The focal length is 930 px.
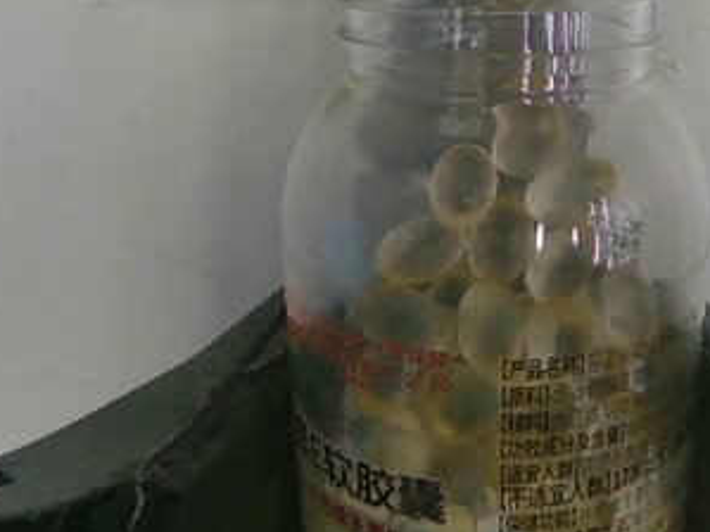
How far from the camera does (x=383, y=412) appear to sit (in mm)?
99

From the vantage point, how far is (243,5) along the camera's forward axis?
173mm

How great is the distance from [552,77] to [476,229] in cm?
1.7

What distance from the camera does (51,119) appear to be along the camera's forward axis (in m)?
0.190

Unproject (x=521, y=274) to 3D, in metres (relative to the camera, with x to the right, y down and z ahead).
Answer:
(0.017, 0.001, 0.092)

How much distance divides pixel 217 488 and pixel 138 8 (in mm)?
114

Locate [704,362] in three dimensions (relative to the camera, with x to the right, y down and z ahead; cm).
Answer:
(4.1, 1.2, 10.7)

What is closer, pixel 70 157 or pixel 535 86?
pixel 535 86

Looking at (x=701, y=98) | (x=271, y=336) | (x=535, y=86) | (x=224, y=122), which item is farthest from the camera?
(x=224, y=122)

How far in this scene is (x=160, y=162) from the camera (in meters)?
0.189

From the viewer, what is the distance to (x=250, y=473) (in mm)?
101

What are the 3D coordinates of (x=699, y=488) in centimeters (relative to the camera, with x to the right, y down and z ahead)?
(4.2, 2.7, 11.1)

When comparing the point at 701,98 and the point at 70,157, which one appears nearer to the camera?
the point at 701,98

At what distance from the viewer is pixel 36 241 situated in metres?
0.201

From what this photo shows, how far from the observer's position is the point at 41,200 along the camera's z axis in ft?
0.649

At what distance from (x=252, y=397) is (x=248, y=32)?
93 mm

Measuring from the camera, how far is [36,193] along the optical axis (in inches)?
7.77

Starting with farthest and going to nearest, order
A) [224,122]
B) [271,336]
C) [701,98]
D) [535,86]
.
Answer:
[224,122]
[701,98]
[271,336]
[535,86]

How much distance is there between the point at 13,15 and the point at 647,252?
0.138 metres

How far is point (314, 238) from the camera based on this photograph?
0.335 feet

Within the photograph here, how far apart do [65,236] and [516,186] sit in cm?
13.1

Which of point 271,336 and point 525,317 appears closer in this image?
point 525,317
